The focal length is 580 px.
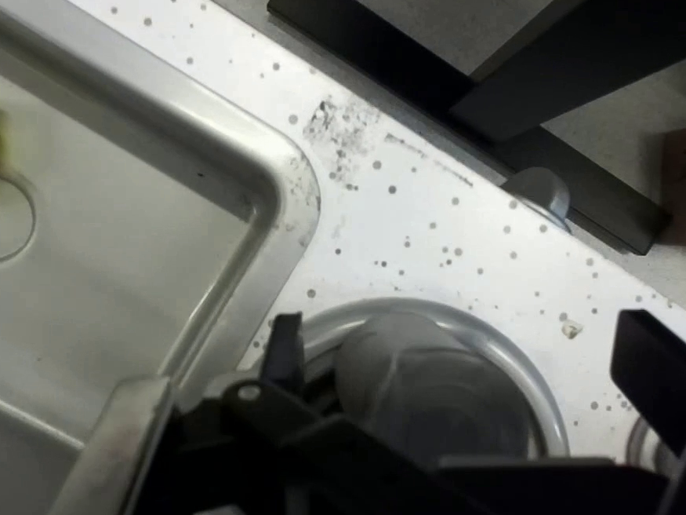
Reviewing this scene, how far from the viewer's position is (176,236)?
279 millimetres

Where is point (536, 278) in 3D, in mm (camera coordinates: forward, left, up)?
(229, -78, -8)

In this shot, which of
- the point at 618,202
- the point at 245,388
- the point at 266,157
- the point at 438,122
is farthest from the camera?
the point at 618,202

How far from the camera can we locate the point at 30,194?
0.274 metres

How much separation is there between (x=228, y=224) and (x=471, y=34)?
2.117 feet

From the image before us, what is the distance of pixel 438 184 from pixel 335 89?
0.053m

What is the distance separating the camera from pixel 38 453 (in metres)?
0.262

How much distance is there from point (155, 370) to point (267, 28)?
58.2 cm

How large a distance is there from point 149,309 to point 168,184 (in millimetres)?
60

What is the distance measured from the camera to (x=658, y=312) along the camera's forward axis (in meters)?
0.233

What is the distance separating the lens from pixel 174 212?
0.279 meters

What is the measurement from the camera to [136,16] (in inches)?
8.14

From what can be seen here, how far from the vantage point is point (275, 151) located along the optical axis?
21.3 centimetres

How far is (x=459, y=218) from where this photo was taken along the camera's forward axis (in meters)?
0.225

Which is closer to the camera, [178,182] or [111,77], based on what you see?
[111,77]

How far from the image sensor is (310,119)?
8.52 inches

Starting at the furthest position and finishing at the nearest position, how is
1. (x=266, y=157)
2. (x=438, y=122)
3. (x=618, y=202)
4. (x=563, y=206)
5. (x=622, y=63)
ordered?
(x=618, y=202), (x=438, y=122), (x=622, y=63), (x=563, y=206), (x=266, y=157)

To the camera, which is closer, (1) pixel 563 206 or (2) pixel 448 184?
(2) pixel 448 184

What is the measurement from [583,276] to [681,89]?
2.824 ft

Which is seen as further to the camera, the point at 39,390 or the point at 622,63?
the point at 622,63

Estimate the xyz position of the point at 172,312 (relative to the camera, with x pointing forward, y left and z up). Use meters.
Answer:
(0.280, 0.082, -0.027)

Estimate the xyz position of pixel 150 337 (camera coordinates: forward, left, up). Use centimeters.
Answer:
(28.0, 9.2, -3.9)

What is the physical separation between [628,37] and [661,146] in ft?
1.887
